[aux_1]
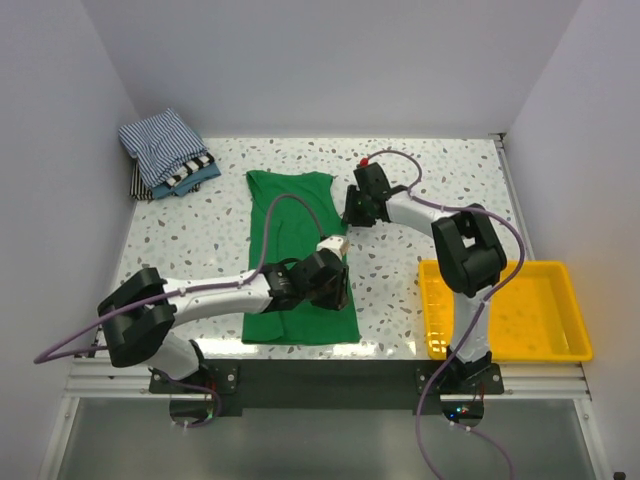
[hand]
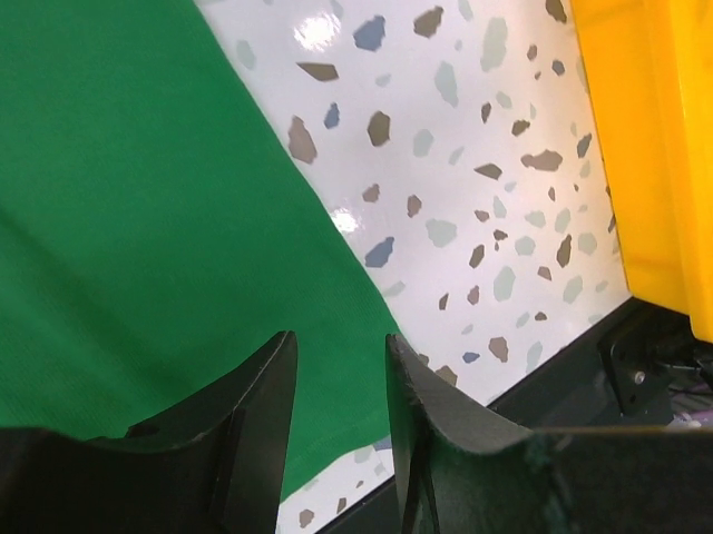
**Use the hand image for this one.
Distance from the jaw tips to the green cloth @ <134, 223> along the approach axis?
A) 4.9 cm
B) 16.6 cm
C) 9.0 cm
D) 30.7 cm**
A

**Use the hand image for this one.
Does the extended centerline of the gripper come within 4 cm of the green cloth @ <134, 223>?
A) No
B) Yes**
A

